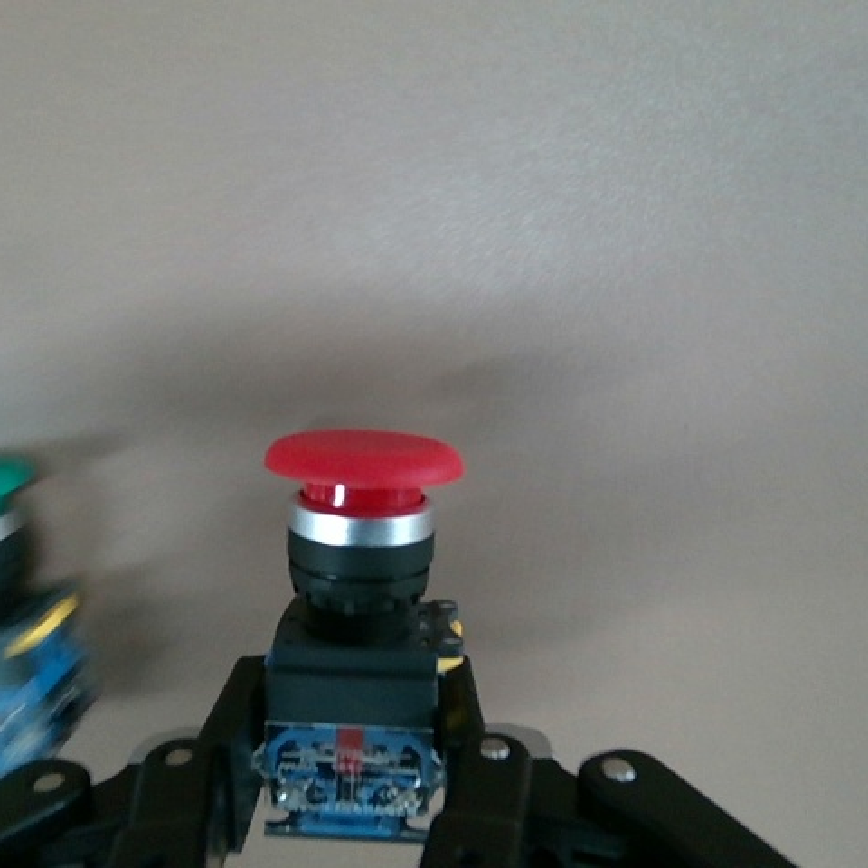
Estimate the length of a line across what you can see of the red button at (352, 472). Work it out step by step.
Physical span ≈ 3.8 cm
Opposite edges: (277, 472), (462, 472)
Span in the image = 462 − 277 = 185 px
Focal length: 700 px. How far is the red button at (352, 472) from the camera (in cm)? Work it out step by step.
Depth = focal length × physical span ÷ span in the image = 700 × 3.8 ÷ 185 = 14.4 cm
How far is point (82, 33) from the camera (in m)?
0.17
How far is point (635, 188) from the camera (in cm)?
17.6
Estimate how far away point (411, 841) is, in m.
0.14
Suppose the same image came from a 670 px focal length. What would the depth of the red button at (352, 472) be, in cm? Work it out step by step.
Depth = focal length × physical span ÷ span in the image = 670 × 3.8 ÷ 185 = 13.8 cm
